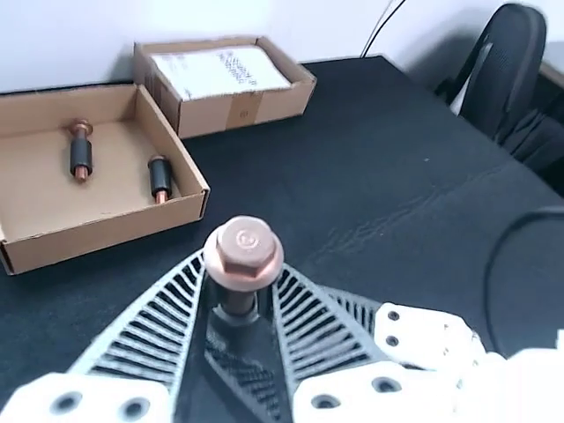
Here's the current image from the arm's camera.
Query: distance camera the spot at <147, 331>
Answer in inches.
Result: 3.7 in.
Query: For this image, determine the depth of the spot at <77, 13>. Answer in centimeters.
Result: 46.7 cm.
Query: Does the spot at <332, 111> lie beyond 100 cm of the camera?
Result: Nope.
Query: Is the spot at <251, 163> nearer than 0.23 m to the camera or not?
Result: Nope.
